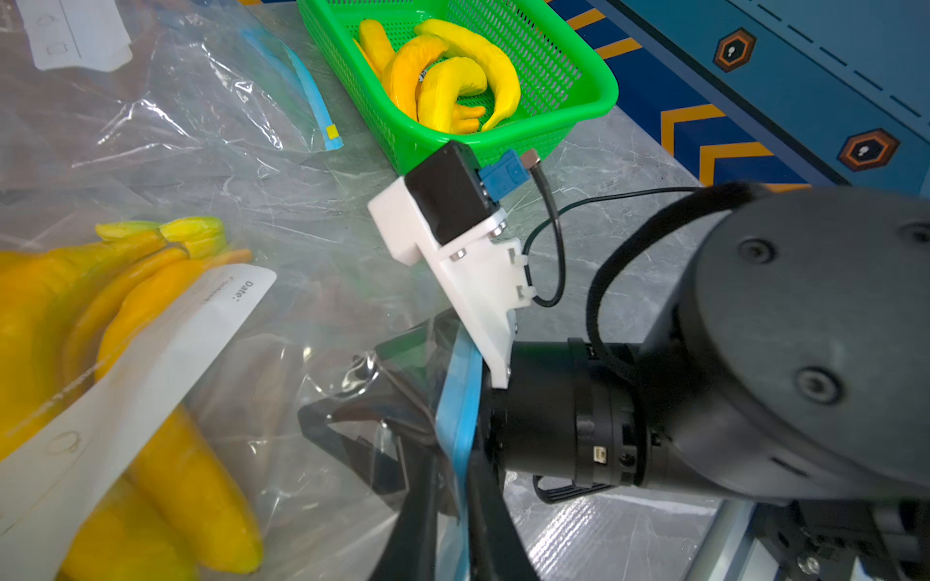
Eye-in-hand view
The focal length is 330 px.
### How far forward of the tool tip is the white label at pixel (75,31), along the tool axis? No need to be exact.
0.22 meters

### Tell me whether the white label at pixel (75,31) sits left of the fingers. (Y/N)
Y

